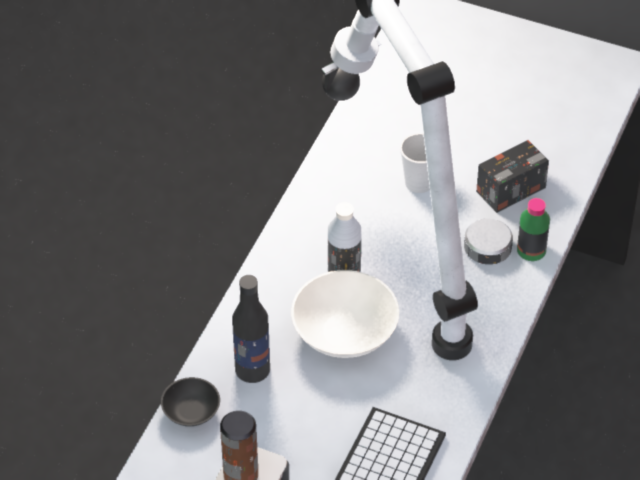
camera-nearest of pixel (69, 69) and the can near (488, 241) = The can near (488, 241)
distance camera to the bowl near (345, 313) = 345 cm
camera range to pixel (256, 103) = 467 cm
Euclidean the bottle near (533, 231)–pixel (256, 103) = 134 cm
